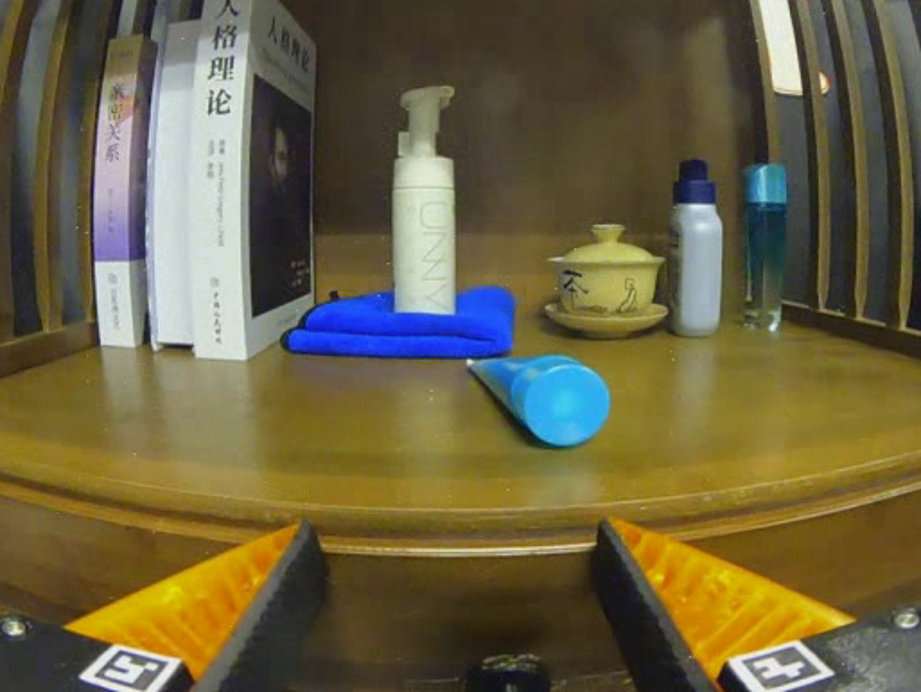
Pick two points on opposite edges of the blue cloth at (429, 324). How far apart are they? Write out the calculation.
True size ≈ 13.6 cm
Edge pixels: (291, 332), (511, 320)
Apparent size = √((511 − 291)² + (332 − 320)²) = 220 px
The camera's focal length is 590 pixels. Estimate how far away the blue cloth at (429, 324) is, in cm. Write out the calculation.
Depth = focal length × true size / apparent size = 590 × 13.6 / 220 = 36.5 cm
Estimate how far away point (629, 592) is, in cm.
11.1
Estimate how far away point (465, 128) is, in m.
0.485
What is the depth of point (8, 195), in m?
0.251
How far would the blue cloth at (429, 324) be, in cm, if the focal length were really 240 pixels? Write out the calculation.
Depth = focal length × true size / apparent size = 240 × 13.6 / 220 = 14.8 cm
